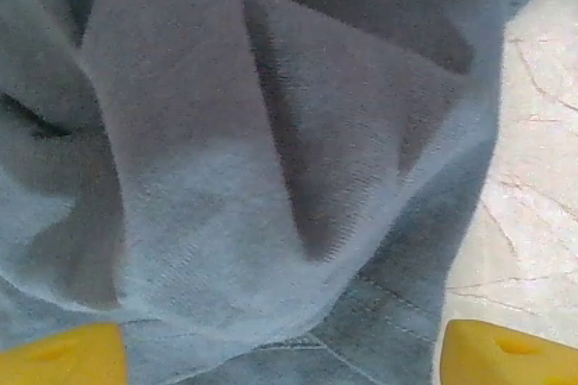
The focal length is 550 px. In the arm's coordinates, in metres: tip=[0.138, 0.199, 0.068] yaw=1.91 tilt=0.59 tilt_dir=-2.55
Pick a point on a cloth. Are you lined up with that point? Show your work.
Cloth: at (178, 48)
Spot straight below the gripper: (289, 338)
Error right in the picture ≈ -0.015 m
Error up in the picture ≈ 0.051 m
Picture right, in the arm's axes = (cos(yaw), sin(yaw)) = (cos(1.91), sin(1.91)) = (-0.333, 0.943)
Picture up, in the arm's axes = (-sin(yaw), cos(yaw)) = (-0.943, -0.333)
Move = error right · picture right + error up · picture up = -0.015 · (-0.333, 0.943) + 0.051 · (-0.943, -0.333) = (-0.043, -0.031) m
Target = tip + move = (0.138, 0.199) + (-0.043, -0.031) = (0.095, 0.168) m
Distance to move = √((-0.043)² + (-0.031)²) = 0.053 m
Lined up (within 0.02 m)? 0.053 ≥ 0.02, so no
